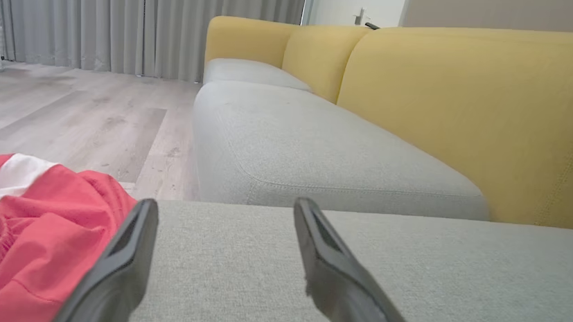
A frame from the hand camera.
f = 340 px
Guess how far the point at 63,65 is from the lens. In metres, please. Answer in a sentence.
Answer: Seen from the camera, the point at 63,65 lies at a depth of 3.200 metres.
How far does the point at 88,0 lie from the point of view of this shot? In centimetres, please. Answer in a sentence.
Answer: The point at 88,0 appears at a camera distance of 308.5 centimetres.
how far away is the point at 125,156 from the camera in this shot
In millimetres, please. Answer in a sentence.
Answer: Along the camera's viewing axis, the point at 125,156 is 1416 millimetres out.
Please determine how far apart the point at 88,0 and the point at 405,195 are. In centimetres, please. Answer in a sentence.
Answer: The segment joining the point at 88,0 and the point at 405,195 has a length of 360.7 centimetres.
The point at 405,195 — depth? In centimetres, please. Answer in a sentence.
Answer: In camera coordinates, the point at 405,195 has a depth of 71.0 centimetres.
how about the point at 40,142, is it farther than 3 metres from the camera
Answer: no
